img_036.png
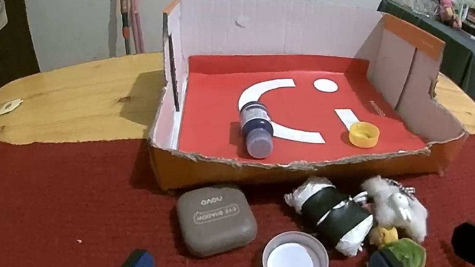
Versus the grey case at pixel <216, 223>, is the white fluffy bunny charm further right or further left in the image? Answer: right
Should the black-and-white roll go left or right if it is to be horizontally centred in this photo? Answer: left
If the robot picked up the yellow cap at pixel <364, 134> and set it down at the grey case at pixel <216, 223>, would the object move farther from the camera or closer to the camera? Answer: closer
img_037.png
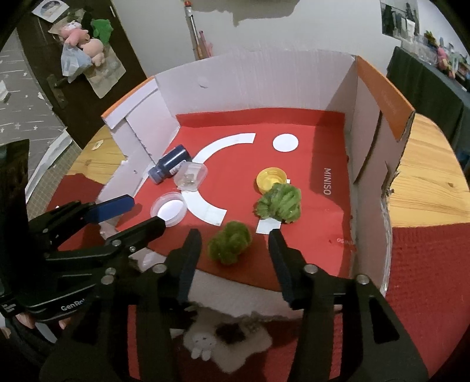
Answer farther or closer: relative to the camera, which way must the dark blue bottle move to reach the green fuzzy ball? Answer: closer
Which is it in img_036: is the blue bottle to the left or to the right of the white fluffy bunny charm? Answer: left
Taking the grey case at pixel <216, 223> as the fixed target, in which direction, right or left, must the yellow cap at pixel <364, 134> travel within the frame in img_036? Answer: left
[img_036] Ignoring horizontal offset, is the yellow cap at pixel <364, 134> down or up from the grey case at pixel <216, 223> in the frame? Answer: up
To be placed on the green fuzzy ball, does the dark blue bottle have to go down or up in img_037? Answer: down
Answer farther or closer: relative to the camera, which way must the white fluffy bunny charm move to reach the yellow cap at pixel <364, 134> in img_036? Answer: farther
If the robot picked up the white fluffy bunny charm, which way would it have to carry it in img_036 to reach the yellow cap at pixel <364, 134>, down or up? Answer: up
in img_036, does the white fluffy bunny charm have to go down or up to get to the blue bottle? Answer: up
